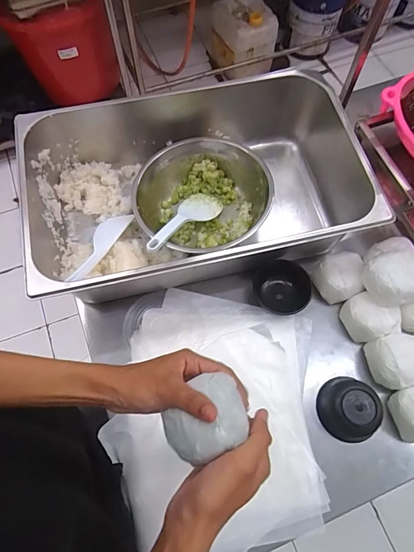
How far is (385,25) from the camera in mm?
2023

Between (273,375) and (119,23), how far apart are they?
5.529 feet

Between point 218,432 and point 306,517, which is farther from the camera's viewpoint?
point 306,517

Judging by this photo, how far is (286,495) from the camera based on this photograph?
1.661ft

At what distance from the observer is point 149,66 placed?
186.4 cm

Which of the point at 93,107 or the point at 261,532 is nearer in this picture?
the point at 261,532

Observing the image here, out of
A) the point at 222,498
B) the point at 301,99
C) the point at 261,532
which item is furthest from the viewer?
the point at 301,99

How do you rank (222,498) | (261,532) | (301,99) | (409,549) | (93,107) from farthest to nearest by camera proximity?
1. (409,549)
2. (301,99)
3. (93,107)
4. (261,532)
5. (222,498)

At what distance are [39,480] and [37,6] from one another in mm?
1549

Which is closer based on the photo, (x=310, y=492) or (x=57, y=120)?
(x=310, y=492)

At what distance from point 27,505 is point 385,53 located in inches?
106.40

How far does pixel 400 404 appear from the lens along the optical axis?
527mm

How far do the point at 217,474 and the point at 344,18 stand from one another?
2.24m

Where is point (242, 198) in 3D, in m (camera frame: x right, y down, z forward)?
(0.066, -0.144, 0.677)

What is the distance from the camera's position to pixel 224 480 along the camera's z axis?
0.31 metres

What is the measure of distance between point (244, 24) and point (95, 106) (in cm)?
148.9

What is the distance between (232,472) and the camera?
309 mm

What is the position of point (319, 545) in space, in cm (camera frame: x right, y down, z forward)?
(39.7, 95.0, 127.7)

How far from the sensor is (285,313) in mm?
597

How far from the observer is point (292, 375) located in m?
0.56

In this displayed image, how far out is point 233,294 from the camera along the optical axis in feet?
2.06

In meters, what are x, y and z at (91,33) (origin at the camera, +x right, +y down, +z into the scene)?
(-0.445, -0.936, 1.398)

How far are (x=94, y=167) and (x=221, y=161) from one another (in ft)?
0.79
